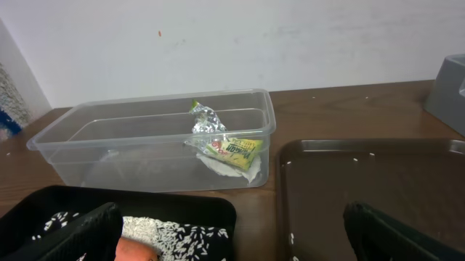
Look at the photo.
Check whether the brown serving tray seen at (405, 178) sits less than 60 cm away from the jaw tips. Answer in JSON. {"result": true}
